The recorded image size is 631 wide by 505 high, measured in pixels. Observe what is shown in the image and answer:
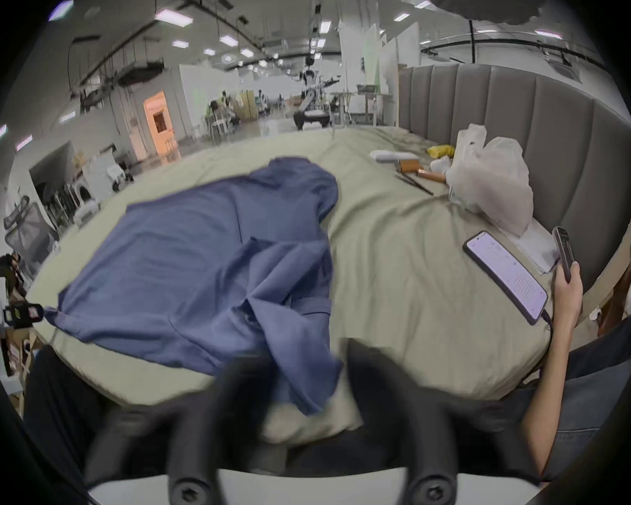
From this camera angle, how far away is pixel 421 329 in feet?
0.57

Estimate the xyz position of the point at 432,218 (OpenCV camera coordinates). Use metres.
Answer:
(0.199, -0.058, 0.301)

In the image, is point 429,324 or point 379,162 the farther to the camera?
point 379,162

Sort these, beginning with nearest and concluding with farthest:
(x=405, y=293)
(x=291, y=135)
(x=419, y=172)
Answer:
1. (x=405, y=293)
2. (x=419, y=172)
3. (x=291, y=135)

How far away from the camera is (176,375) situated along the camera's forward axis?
150mm

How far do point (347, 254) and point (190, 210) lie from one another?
36.3 cm

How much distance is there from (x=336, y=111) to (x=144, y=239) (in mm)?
4629

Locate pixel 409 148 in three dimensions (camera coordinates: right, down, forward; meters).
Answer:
(0.323, -0.359, 0.581)

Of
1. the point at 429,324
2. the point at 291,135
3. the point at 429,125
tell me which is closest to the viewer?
the point at 429,324

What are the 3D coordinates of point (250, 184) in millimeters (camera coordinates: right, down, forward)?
(-148, -158, 427)

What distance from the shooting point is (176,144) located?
5168 millimetres

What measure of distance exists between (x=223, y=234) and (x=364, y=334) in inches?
10.37

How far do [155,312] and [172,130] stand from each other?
25.854ft

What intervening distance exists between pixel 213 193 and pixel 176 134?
7.52m

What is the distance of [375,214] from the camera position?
0.32 m

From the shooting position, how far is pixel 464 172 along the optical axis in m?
0.28

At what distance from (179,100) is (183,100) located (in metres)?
0.15

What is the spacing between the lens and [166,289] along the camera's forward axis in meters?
0.23

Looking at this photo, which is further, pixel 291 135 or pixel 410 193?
pixel 291 135

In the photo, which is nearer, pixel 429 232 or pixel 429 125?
pixel 429 232

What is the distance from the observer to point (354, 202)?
0.34m

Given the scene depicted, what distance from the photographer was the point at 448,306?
0.19 meters

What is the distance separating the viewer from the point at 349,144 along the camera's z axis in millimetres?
642
